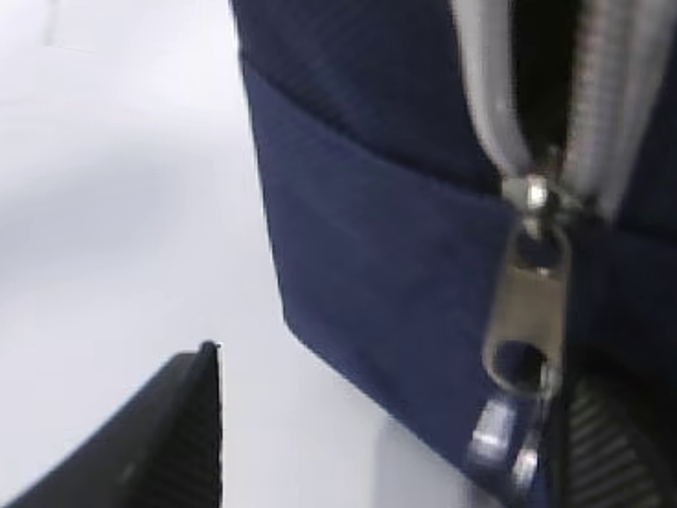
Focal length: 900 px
depth at the slider at (x=534, y=297) ... 9.9cm
the point at (x=617, y=321) depth value ... 9.9cm
distance from camera to the point at (x=311, y=28) ... 9.4cm
the point at (x=508, y=172) camera distance ... 8.4cm
the point at (x=532, y=392) z distance from camera ... 11.4cm
depth reading for the point at (x=210, y=267) ... 23.9cm
nearest to cam (the point at (x=142, y=311)|the point at (x=620, y=310)) ... The point at (x=620, y=310)
